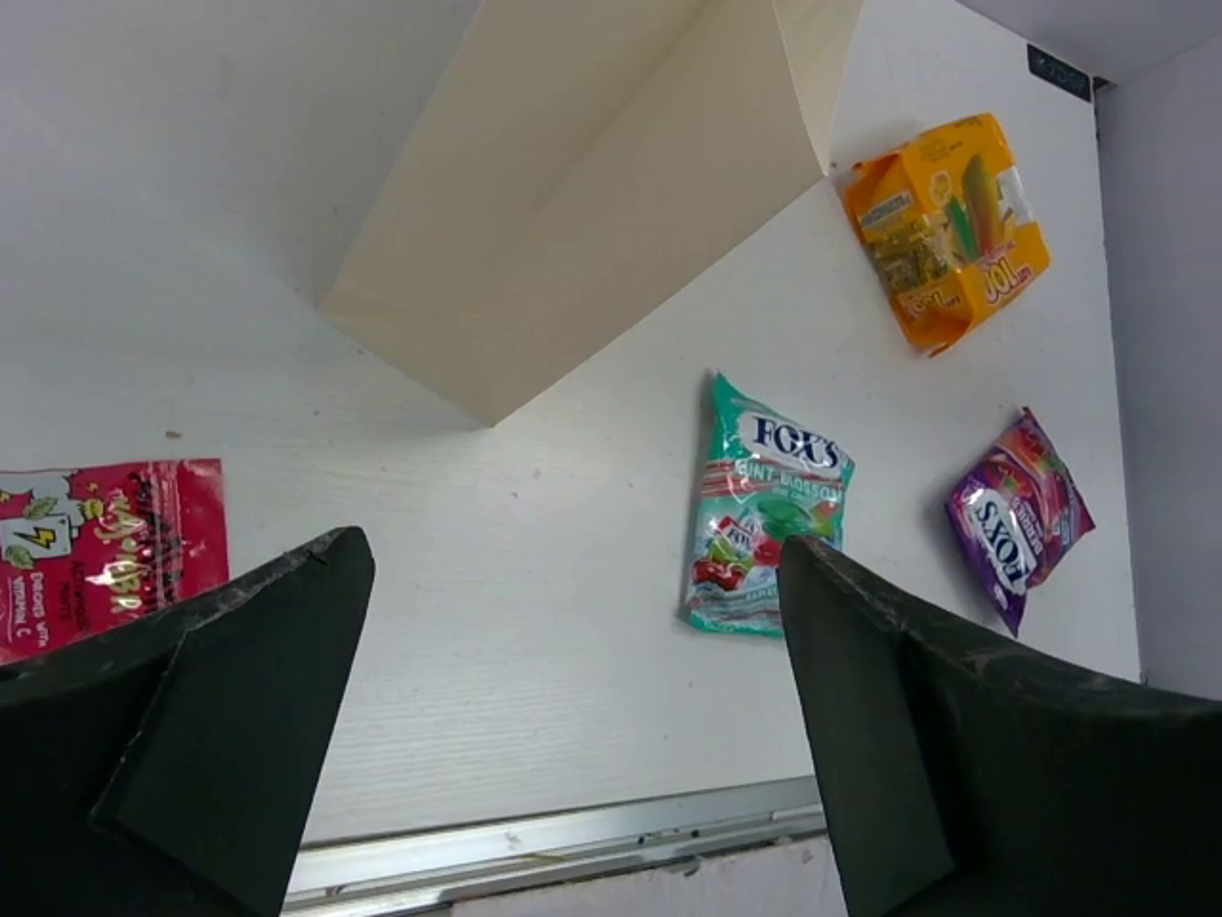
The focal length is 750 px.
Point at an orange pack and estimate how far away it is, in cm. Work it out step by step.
Position in the image: (940, 211)
Opposite edges: (911, 142), (991, 314)
Apparent size = √((991 − 911)² + (314 − 142)²) = 190 px
Physical size ≈ 14.8 cm
Depth = focal length × physical size ÷ apparent size = 750 × 14.8 ÷ 190 = 58.4 cm
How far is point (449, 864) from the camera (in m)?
0.419
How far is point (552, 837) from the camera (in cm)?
44.7
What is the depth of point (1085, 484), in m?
0.727
